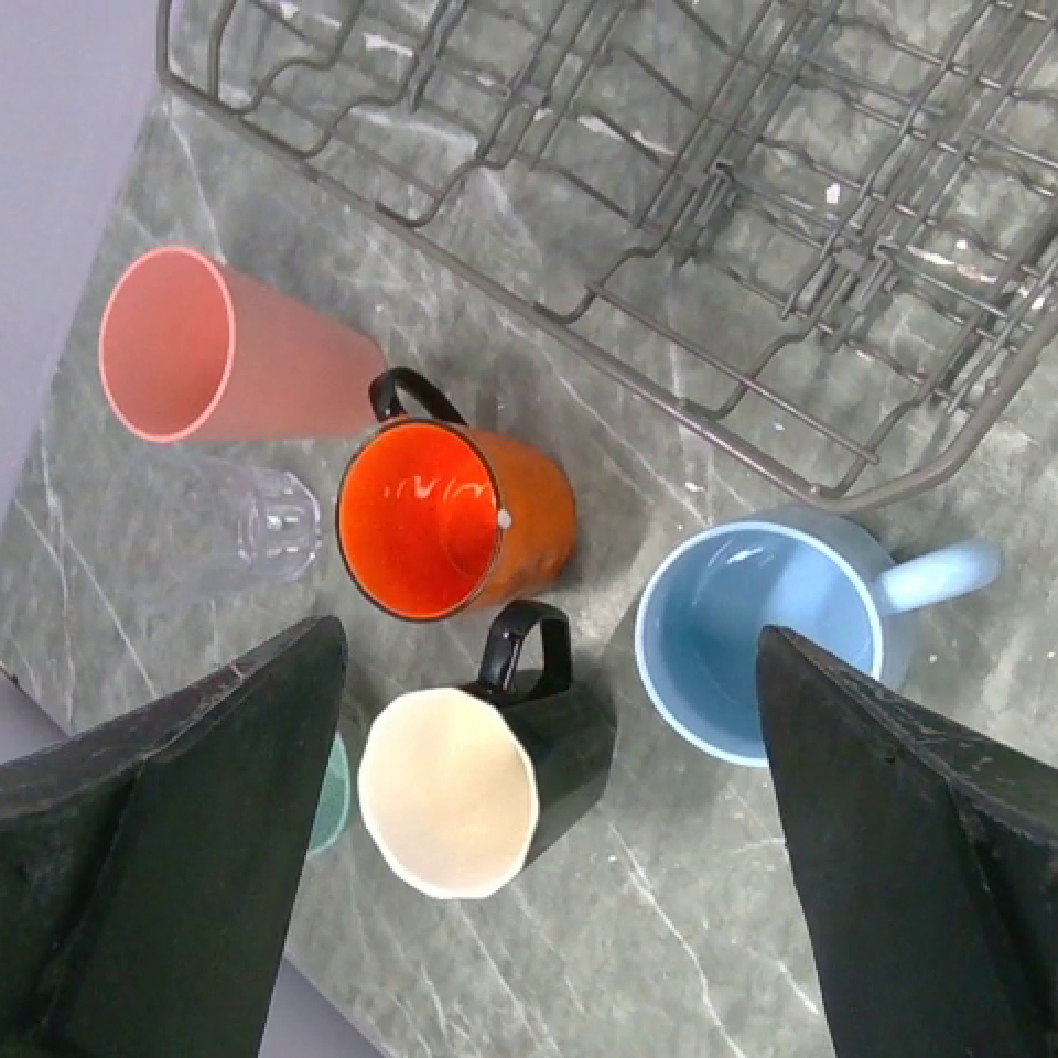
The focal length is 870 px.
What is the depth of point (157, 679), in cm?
57.0
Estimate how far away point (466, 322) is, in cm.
46.5
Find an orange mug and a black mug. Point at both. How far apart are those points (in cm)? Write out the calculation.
Orange mug: pixel (457, 516), depth ≈ 45.6 cm
Black mug: pixel (477, 772), depth ≈ 36.0 cm
Gap in the image plane ≈ 11.0 cm
Depth gap = 45.6 − 36.0 = 9.6 cm
Total distance = √(gap in the image plane² + depth gap²) = √(11.0² + 9.6²) = 14.6 cm
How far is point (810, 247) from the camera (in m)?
0.388
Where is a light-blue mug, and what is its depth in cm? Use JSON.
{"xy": [805, 571], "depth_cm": 38.1}
